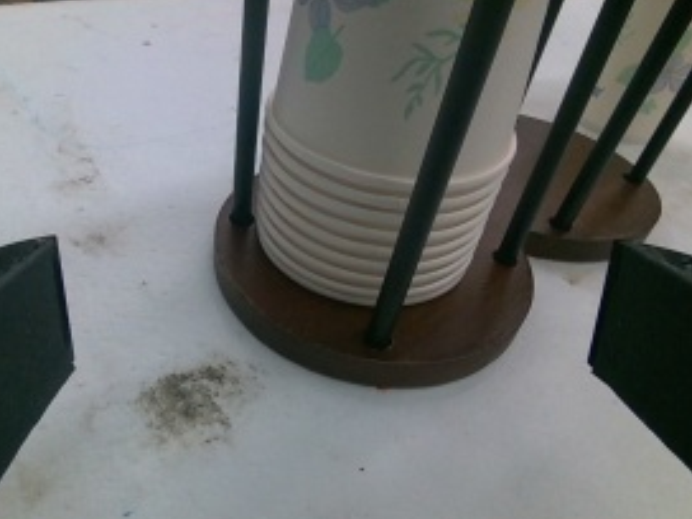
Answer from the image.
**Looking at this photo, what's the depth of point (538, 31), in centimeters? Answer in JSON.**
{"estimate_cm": 13.6}

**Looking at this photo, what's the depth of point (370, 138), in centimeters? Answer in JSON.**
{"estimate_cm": 13.8}

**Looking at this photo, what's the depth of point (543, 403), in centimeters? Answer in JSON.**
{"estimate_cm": 16.5}

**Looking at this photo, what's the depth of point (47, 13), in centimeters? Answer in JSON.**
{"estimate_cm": 34.4}

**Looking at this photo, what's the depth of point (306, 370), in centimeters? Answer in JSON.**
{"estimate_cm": 15.9}

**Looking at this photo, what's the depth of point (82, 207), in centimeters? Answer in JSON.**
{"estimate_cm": 19.7}

